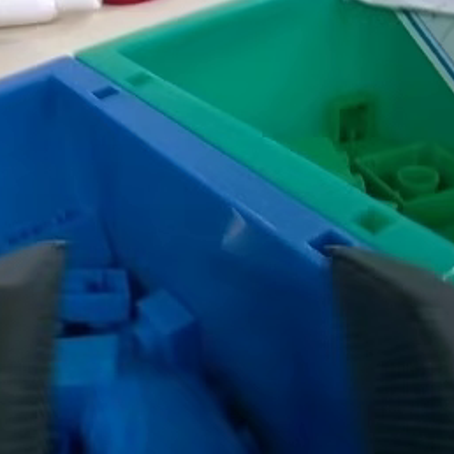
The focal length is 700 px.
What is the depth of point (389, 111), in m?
0.291
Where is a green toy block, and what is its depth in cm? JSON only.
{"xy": [437, 190], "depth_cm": 26.5}
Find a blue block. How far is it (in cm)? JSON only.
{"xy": [168, 331], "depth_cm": 19.2}
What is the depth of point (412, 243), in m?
0.134
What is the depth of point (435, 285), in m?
0.078
